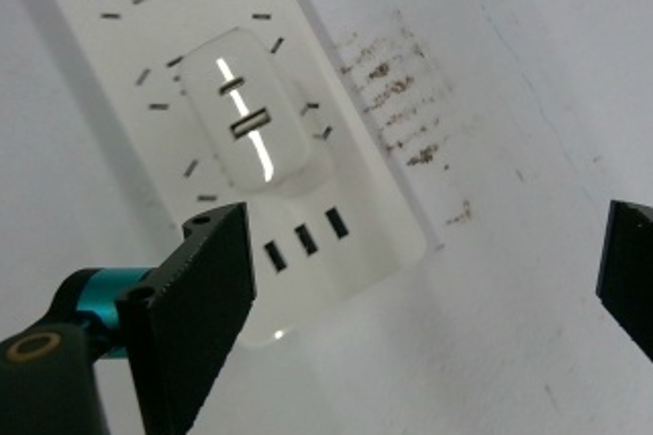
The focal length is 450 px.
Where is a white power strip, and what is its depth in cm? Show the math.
Position in the image: (149, 5)
Opposite edges: (138, 156), (325, 55)
Span in the image = sqrt((325 - 138)**2 + (156 - 55)**2) = 213 px
True span ~ 8.5 cm
Distance = focal length * true span / span in the image = 450 * 8.5 / 213 = 18.0 cm
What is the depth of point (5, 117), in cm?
20.0
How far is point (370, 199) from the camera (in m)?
0.18
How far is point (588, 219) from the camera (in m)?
0.21
